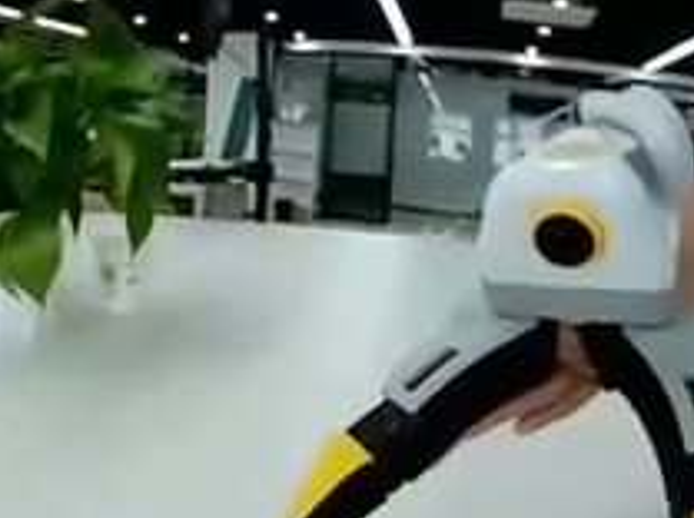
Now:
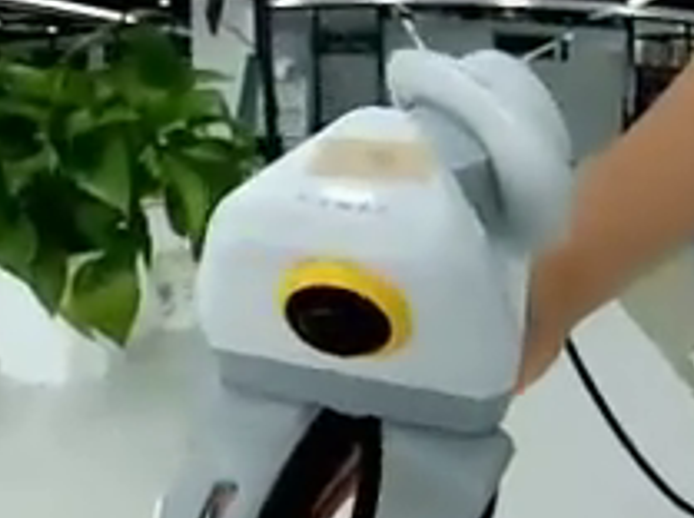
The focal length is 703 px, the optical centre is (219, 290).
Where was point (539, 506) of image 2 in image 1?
[443, 486]
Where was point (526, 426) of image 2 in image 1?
hidden
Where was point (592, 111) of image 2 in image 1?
hidden
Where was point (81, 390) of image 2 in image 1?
[5, 350]
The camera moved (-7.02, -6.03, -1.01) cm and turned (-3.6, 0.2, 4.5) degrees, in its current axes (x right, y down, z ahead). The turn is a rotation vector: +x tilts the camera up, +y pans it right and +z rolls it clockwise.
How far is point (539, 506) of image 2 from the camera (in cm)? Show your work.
In image 1: (443, 486)
Lens distortion: too large to triangulate
Estimated depth: about 41.3 cm
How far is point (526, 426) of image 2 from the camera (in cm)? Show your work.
In image 1: hidden, so can't triangulate
Estimated depth: about 52.7 cm
